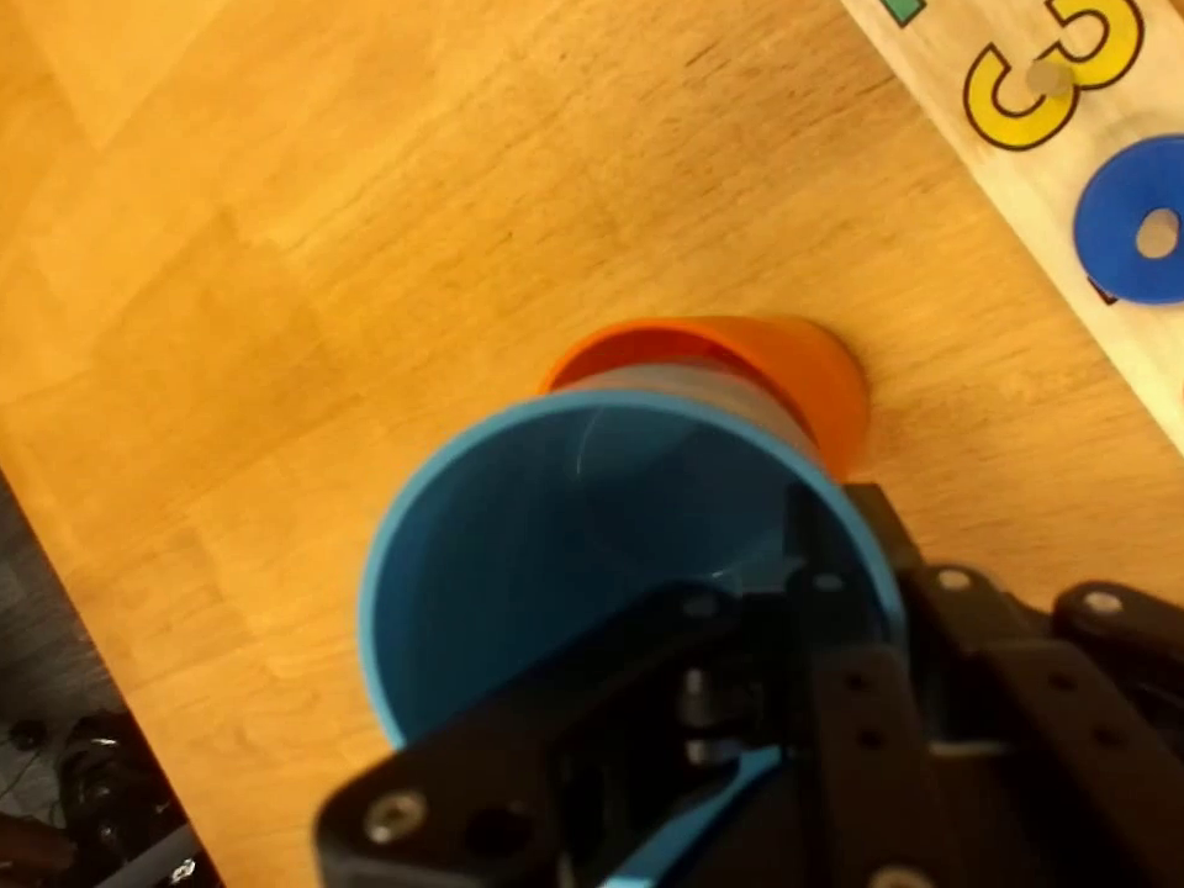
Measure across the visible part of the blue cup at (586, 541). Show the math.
Actual span: about 7.1 cm
Edges: (361, 589), (840, 489)
Span in pixels = sqrt((840 - 361)^2 + (589 - 489)^2) = 489 px
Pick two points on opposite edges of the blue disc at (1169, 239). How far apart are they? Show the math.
Actual span: about 3.6 cm
Edges: (1169, 136), (1169, 302)
Span in pixels = 302 - 136 = 166 px
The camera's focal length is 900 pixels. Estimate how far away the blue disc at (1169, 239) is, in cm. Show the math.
Distance = focal length * actual span / span in pixels = 900 * 3.6 / 166 = 19.5 cm
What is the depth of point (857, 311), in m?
0.263
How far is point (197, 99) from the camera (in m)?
0.366
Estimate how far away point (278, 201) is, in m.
0.360
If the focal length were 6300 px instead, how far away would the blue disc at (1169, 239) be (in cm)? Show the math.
Distance = focal length * actual span / span in pixels = 6300 * 3.6 / 166 = 136.6 cm
